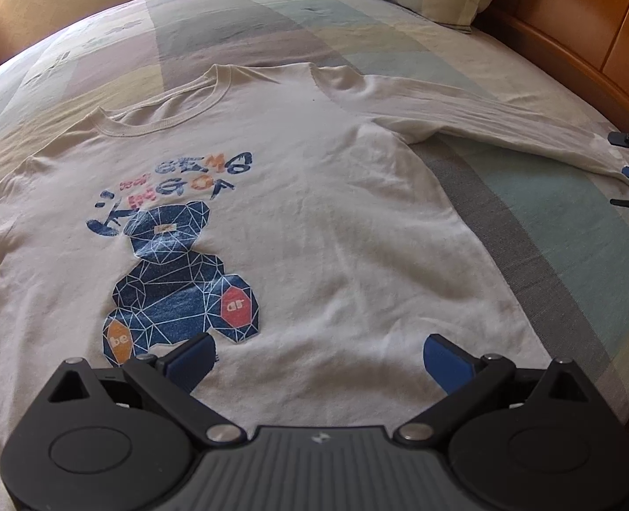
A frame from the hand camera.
Looking at this photo, what's the depth of the spot at pixel [143, 74]? Give it in millimeters. Format: JSON
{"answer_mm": 368}
i need the depth for the spot at pixel [221, 220]
Give it in millimeters. Format: JSON
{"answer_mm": 226}
Give the depth of the spot at pixel [511, 217] relative to the camera. Give it in millimeters. Format: JSON
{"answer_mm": 247}
